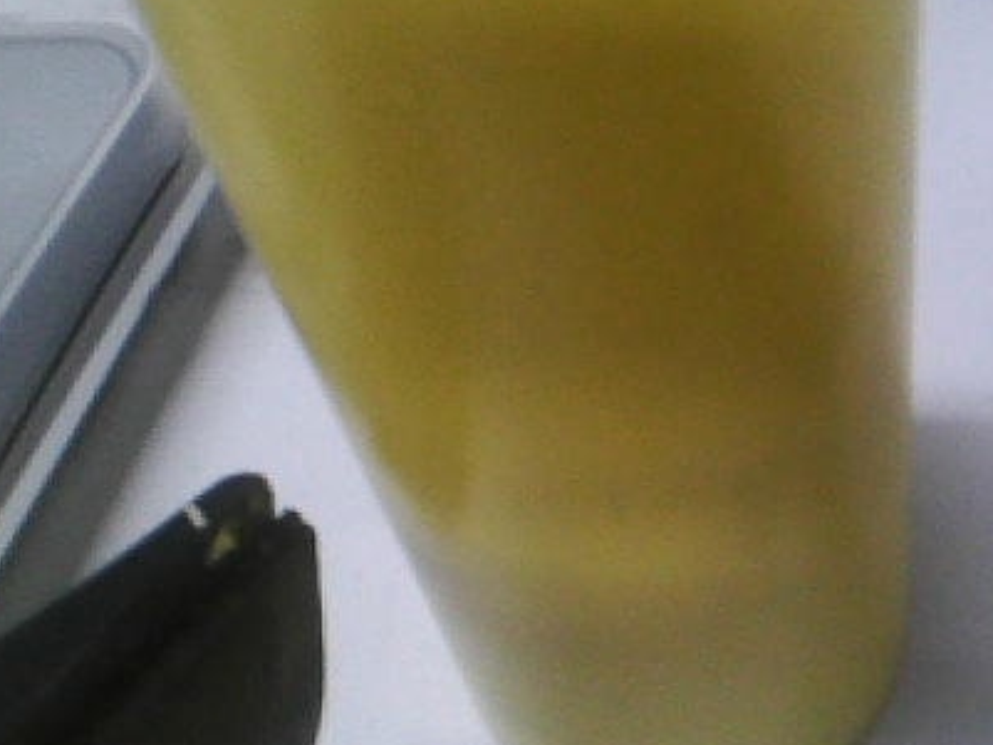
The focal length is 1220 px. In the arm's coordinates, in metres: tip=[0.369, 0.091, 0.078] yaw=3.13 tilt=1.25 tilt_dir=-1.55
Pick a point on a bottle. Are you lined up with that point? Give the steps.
Bottle: at (555, 223)
Going straight down, the gripper lands at: (702, 553)
Offset right in the image ≈ -0.006 m
Offset up in the image ≈ -0.003 m
Image right, in the arm's axes = (cos(yaw), sin(yaw)) = (cos(3.13), sin(3.13)) = (-1.000, 0.012)
Image up, in the arm's axes = (-sin(yaw), cos(yaw)) = (-0.012, -1.000)
Move = offset right × image right + offset up × image up = -0.006 × (-1.000, 0.012) + (-0.003) × (-0.012, -1.000) = (0.006, 0.003) m
Target = tip + move = (0.369, 0.091) + (0.006, 0.003) = (0.375, 0.094) m
Distance to move = √(0.006² + 0.003²) = 0.007 m
Lined up (within 0.02 m)? 0.007 < 0.02, so yes
